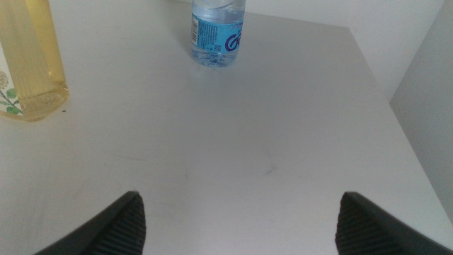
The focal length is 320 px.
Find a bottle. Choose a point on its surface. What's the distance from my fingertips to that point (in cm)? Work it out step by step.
Where the fingertips would meet: at (241, 215), depth: about 11.9 cm
Bottle: at (217, 14), depth: about 37.7 cm
Forward = object depth - fingertip depth = 37.7 - 11.9 = 25.8 cm
Right of the fingertips: about -1.2 cm
Down from the fingertips: about -16.7 cm
Straight-line distance = sqrt(forward^2 + right^2 + down^2) = sqrt(25.8^2 + (-1.2)^2 + (-16.7)^2) = 30.8 cm
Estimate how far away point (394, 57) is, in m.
0.637
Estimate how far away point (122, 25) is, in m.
0.505
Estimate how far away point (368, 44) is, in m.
0.622
